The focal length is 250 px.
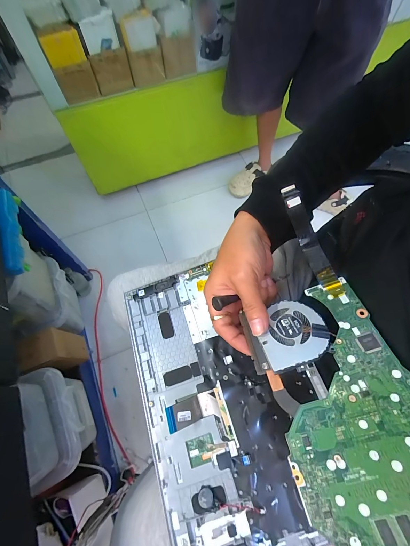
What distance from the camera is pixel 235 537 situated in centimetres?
27.5

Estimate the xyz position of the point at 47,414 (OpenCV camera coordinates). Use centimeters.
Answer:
(-35.5, 31.8, 55.9)

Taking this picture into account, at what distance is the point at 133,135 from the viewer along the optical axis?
1109mm

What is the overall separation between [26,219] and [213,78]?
79.8 centimetres

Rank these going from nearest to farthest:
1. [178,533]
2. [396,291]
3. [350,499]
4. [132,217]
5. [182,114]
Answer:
[350,499], [396,291], [178,533], [182,114], [132,217]

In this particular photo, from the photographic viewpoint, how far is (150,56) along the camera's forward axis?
2.649 ft

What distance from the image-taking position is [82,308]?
0.984m

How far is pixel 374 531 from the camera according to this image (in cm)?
16.6

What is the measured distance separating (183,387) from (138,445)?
67.3cm

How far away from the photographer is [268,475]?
29.6 cm

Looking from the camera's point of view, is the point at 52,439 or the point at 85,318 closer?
the point at 52,439

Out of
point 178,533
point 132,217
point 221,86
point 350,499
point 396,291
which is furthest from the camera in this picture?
point 132,217

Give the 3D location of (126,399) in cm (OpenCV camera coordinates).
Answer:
(-28.3, 45.6, 89.5)

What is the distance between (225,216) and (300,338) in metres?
1.116

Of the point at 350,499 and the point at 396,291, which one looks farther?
the point at 396,291

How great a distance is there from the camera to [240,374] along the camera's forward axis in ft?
1.128

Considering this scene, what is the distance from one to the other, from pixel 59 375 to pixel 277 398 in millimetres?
588

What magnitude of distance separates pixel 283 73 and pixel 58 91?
747mm

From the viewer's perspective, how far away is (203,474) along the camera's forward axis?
0.304 m

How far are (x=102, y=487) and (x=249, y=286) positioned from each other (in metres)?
0.784

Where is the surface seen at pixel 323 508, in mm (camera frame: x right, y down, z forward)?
(86, 170, 180)

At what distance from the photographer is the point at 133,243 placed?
1.264 metres

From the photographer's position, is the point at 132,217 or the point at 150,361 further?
the point at 132,217
